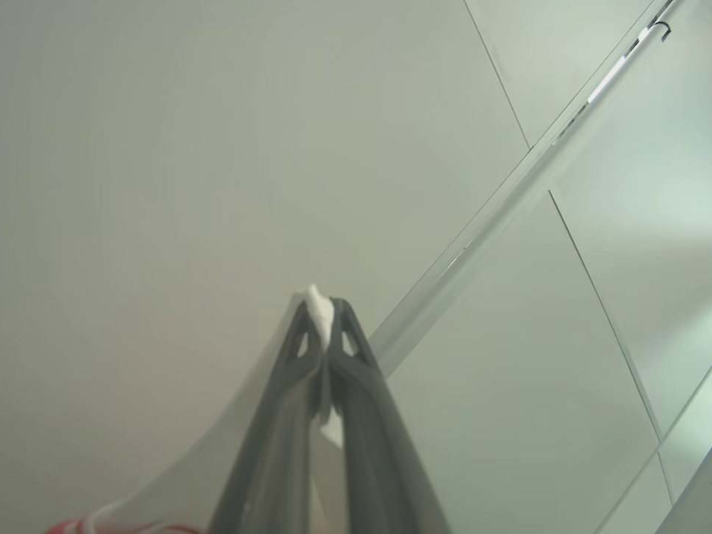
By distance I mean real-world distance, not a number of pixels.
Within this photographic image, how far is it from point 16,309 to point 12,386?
7.7cm

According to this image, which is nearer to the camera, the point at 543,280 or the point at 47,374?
the point at 47,374

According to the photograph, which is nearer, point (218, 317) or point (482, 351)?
point (218, 317)

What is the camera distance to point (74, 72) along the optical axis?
27.9cm

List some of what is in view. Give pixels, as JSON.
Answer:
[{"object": "garment", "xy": [314, 296]}]

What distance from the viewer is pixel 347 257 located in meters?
0.448

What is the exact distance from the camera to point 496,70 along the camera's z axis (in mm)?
498

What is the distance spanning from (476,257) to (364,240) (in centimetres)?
17.4

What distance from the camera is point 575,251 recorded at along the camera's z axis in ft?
2.145

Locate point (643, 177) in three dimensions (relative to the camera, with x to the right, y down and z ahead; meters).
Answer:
(0.540, -0.168, 0.708)

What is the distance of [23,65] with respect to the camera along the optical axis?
0.260m

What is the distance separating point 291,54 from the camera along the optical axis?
14.24 inches

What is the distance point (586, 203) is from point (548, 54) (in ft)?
0.817

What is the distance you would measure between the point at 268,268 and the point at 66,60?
25.2cm

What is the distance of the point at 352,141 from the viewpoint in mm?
417

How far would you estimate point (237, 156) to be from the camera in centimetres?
35.8

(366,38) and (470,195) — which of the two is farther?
(470,195)

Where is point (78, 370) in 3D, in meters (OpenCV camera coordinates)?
(-0.273, 0.102, 0.329)
